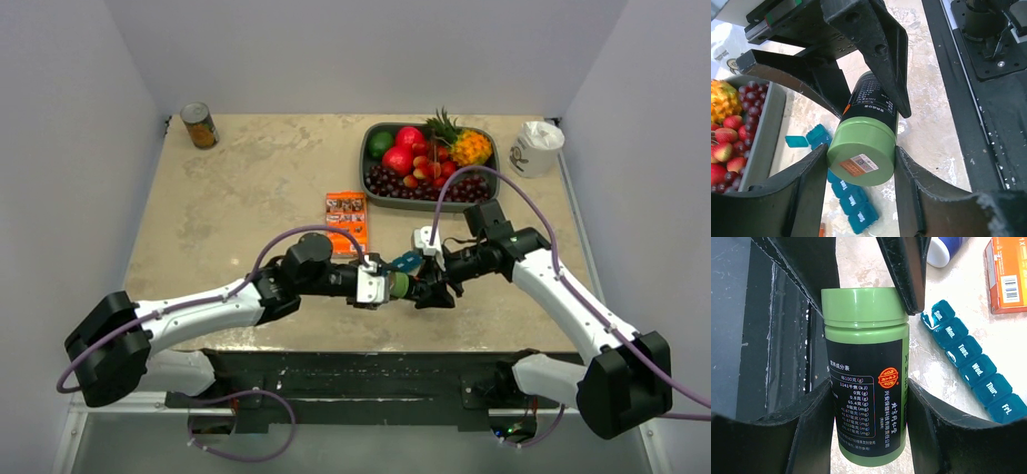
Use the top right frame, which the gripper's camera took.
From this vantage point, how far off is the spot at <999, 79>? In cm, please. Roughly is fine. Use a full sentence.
From the viewpoint of this photo, the spot at <999, 79> is 30 centimeters away.
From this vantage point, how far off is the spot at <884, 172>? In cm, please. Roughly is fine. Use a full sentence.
From the viewpoint of this photo, the spot at <884, 172> is 14 centimeters away.
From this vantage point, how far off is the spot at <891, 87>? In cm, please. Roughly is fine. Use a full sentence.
From the viewpoint of this photo, the spot at <891, 87> is 15 centimeters away.
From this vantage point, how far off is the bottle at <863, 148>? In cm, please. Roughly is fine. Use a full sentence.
From the viewpoint of this photo, the bottle at <863, 148> is 12 centimeters away.
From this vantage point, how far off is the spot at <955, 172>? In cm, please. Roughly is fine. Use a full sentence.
From the viewpoint of this photo, the spot at <955, 172> is 27 centimeters away.
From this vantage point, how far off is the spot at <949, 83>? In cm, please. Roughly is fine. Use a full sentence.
From the viewpoint of this photo, the spot at <949, 83> is 33 centimeters away.
